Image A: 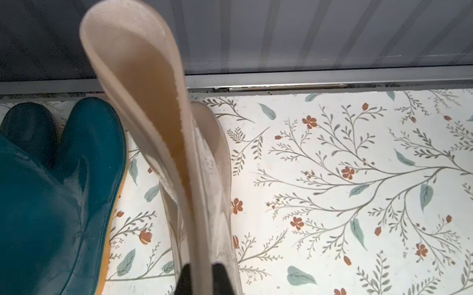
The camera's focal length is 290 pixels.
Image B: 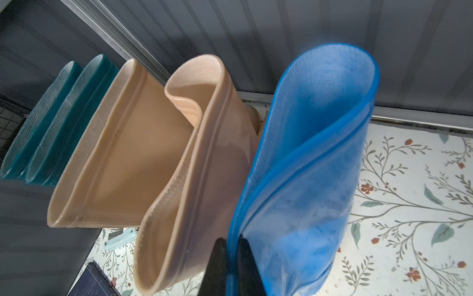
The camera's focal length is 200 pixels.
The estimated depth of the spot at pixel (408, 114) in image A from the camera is 42.1 centimetres.
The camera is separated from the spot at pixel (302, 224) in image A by 37.4 centimetres.
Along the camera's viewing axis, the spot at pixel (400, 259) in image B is 26.6 centimetres out.
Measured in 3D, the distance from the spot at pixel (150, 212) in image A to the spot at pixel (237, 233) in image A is 10.8 centimetres.
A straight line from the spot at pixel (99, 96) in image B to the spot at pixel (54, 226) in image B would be 15.0 centimetres long.
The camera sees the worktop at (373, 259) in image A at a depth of 36.9 centimetres.
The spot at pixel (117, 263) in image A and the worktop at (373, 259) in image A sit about 29.2 centimetres from each other.
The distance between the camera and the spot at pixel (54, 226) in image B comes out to 16.7 centimetres.
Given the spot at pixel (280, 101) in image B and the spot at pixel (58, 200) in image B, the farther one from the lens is the spot at pixel (58, 200) in image B.
